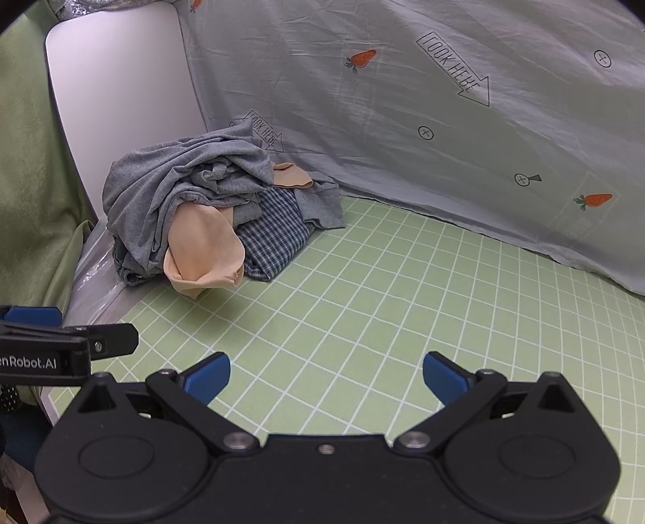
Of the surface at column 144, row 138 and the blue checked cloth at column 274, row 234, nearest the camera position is the blue checked cloth at column 274, row 234.
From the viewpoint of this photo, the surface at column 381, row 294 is 39 cm away.
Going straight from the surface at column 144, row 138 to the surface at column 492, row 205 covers 76 cm.
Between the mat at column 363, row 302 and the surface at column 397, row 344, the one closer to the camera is the surface at column 397, row 344.
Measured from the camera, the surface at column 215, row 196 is 38 cm away.
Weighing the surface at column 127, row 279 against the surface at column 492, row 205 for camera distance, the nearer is the surface at column 127, row 279.
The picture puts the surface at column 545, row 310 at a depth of 35 cm.
